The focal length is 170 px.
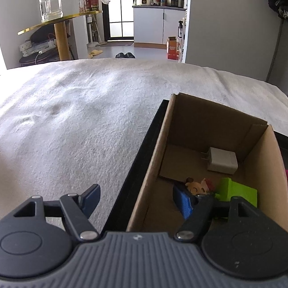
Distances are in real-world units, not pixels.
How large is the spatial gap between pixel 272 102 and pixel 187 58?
1122mm

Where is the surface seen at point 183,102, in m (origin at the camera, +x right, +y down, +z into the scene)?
(0.052, -0.054, 0.209)

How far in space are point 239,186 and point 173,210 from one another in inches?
3.34

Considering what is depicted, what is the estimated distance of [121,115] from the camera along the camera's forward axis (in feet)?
1.095

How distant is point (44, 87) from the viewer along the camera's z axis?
463 millimetres

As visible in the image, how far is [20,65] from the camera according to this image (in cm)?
107.8

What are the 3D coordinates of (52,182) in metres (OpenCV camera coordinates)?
(-0.136, 0.058, 0.215)

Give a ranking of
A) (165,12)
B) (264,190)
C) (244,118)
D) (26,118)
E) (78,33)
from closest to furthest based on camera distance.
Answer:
(264,190) → (244,118) → (26,118) → (78,33) → (165,12)

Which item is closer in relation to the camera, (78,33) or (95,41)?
(78,33)

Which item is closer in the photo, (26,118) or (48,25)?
(26,118)

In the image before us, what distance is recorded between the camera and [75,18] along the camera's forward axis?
115.4 centimetres

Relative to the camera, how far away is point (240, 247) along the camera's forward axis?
4.6cm

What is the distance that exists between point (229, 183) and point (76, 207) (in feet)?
0.522

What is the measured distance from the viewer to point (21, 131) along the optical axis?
11.92 inches

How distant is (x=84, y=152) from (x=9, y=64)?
4.947ft

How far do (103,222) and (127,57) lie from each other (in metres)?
1.959

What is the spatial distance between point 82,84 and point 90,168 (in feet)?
1.103

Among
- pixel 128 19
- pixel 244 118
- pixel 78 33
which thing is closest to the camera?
pixel 244 118

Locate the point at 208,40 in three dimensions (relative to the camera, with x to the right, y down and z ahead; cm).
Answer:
(57.2, -91.0, 115.4)

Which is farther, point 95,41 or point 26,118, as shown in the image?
point 95,41

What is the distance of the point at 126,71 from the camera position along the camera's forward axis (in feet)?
1.726

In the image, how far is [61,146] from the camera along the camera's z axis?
0.266 metres

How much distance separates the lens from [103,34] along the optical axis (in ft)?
8.324
